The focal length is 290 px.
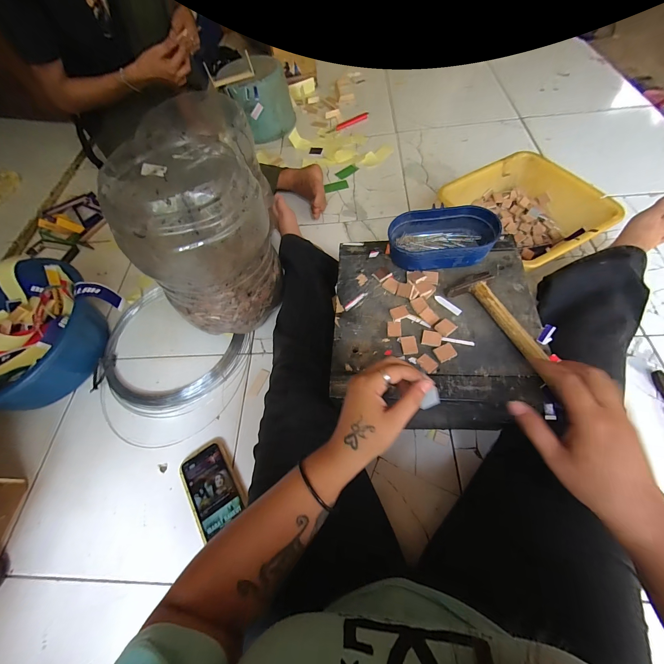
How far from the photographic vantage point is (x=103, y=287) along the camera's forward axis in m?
0.613

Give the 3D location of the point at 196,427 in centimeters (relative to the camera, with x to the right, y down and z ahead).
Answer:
(-26.9, 19.0, 56.8)

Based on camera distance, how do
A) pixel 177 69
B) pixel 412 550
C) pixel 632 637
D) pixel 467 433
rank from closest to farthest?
pixel 632 637 → pixel 412 550 → pixel 467 433 → pixel 177 69

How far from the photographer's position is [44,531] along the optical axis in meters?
0.515

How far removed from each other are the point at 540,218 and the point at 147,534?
1.021 metres

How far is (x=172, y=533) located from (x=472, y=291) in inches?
24.54

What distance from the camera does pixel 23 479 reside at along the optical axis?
1.804 ft

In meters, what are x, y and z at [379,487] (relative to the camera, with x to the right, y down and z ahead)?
(0.081, 0.266, 0.491)

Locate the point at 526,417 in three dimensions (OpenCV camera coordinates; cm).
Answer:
(18.6, 8.2, 27.3)

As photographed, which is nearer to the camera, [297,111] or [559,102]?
[559,102]

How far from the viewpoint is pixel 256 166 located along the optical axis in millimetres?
667

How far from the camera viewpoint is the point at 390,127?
3.234 ft

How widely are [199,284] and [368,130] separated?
2.910ft

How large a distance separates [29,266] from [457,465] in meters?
1.006

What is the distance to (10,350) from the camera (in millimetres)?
604

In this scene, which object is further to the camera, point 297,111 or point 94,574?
point 297,111

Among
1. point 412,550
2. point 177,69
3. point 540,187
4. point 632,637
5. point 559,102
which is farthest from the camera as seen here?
point 559,102

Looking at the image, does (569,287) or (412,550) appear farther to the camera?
(569,287)

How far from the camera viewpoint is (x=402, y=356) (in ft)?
1.260

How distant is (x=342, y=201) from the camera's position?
0.856 meters

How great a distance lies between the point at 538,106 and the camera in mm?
935

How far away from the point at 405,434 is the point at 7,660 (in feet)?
2.279

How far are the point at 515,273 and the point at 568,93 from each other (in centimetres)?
103.6
